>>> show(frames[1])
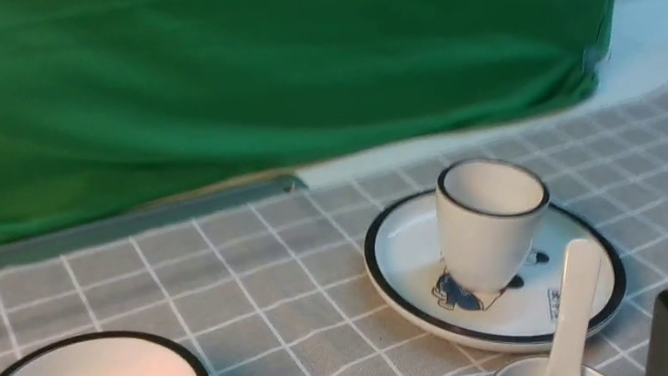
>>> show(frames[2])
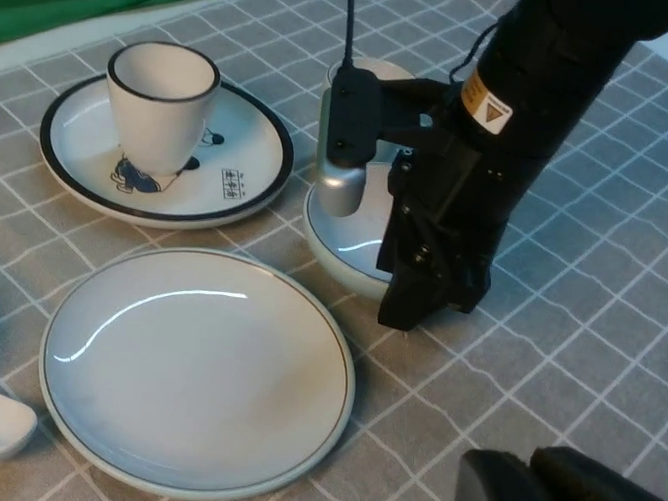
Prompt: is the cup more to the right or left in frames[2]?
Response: left

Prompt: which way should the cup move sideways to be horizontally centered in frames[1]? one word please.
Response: left

